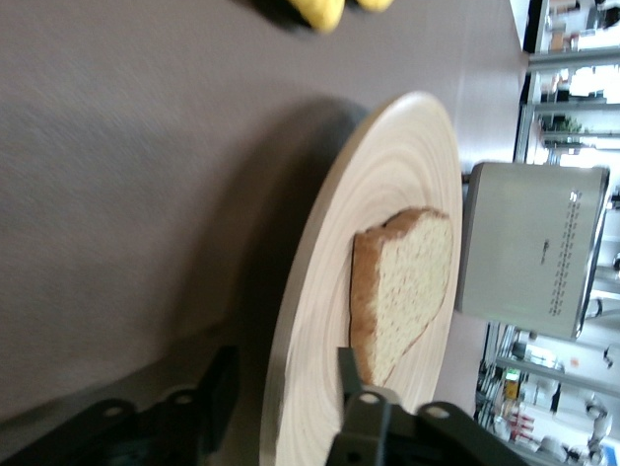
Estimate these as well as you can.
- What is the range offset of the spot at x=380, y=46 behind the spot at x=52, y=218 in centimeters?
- 16 cm
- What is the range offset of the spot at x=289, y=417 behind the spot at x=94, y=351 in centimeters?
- 5 cm
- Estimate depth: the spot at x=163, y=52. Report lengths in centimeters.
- 13 cm
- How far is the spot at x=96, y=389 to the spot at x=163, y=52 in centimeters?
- 11 cm
